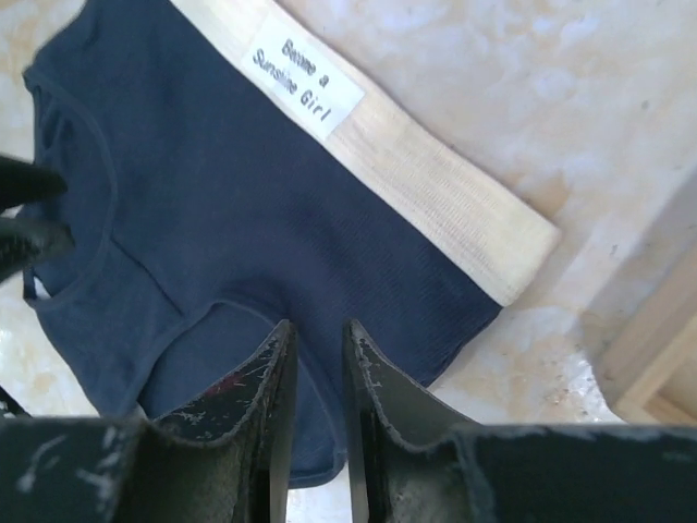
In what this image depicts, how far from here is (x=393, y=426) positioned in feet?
0.230

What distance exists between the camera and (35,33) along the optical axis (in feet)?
0.935

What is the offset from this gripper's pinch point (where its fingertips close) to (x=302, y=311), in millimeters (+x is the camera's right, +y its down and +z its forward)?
(-13, 2, 78)

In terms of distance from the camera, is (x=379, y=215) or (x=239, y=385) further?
(x=379, y=215)

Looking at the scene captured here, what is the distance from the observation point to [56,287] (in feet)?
0.939

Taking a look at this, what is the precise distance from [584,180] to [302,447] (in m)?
0.177

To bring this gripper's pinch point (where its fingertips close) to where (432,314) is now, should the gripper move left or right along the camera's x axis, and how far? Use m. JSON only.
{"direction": "right", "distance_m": 0.046}

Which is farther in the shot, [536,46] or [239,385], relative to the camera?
[536,46]

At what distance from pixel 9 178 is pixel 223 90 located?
0.107 meters

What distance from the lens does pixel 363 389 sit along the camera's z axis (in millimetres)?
91

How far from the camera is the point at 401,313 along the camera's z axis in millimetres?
211

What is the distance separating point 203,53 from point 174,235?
0.317 feet

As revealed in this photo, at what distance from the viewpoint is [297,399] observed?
231 millimetres

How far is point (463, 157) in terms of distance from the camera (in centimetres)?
20.1

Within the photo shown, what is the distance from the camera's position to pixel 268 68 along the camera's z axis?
0.755 feet

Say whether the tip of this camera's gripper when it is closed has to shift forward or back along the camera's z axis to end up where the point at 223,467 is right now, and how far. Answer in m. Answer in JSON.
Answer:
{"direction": "back", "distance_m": 0.103}

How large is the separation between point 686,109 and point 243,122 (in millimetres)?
187

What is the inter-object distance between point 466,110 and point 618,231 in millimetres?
76

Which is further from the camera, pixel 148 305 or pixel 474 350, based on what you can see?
pixel 148 305

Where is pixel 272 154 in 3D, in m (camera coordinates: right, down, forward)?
(-0.037, -0.053, 0.231)

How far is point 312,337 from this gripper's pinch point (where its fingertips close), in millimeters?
79

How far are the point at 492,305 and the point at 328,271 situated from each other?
7.5cm

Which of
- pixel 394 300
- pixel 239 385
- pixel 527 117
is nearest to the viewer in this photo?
pixel 239 385

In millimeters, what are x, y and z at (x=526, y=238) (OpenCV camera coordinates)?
(72, -10, 194)

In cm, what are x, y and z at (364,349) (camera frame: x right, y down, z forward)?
(0.4, 2.1, 11.5)

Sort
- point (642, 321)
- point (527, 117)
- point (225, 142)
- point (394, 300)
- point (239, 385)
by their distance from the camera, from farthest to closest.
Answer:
1. point (225, 142)
2. point (394, 300)
3. point (527, 117)
4. point (642, 321)
5. point (239, 385)

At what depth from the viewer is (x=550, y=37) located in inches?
7.35
